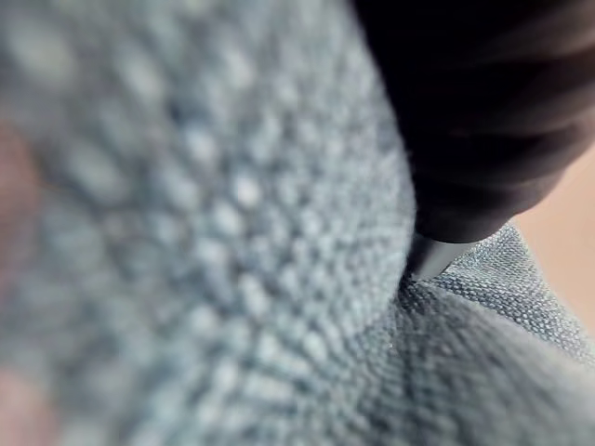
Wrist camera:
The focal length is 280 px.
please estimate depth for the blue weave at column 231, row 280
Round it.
5 centimeters.
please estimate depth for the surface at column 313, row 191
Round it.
6 centimeters.
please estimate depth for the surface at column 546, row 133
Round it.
7 centimeters.
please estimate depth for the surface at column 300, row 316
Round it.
6 centimeters.
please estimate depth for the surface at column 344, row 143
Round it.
7 centimeters.
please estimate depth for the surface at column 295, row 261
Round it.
6 centimeters.
